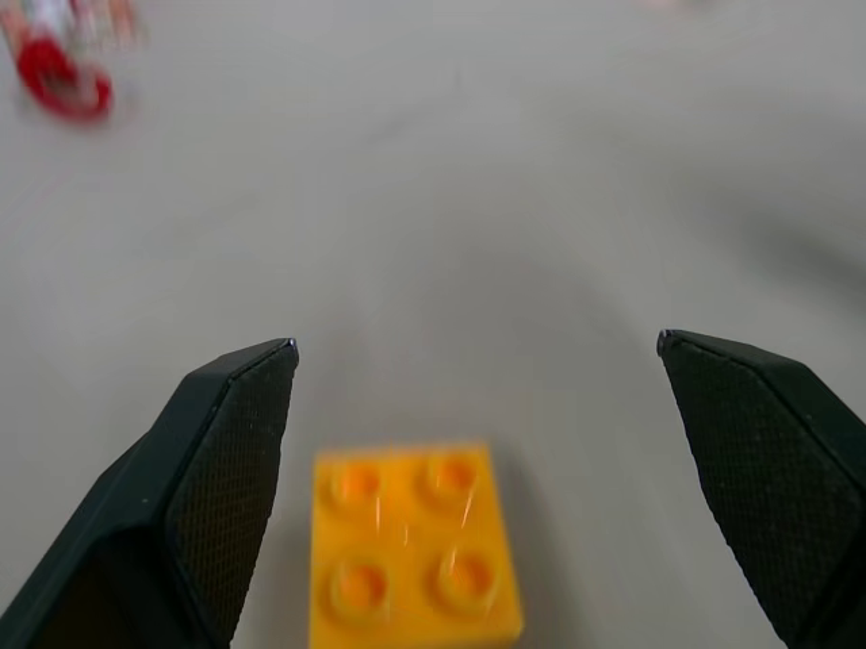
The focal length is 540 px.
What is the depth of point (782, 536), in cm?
6.6
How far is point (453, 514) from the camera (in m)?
0.106
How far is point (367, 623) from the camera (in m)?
0.090
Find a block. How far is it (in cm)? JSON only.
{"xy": [413, 548], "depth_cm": 10.0}
